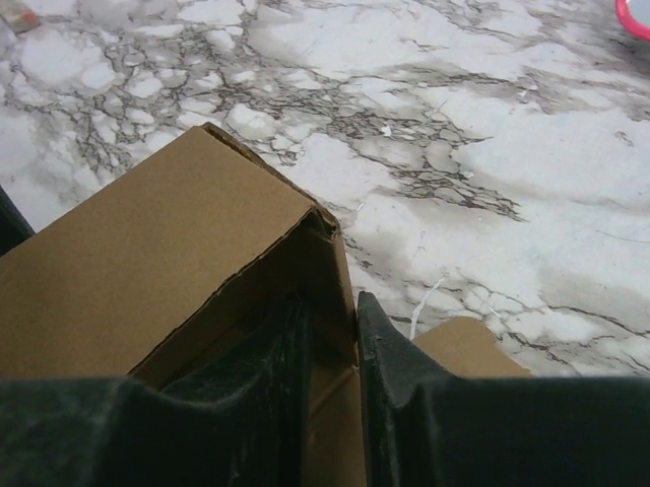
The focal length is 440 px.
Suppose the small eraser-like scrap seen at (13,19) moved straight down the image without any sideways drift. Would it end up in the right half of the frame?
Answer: No
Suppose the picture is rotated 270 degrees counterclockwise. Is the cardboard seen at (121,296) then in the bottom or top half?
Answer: Top
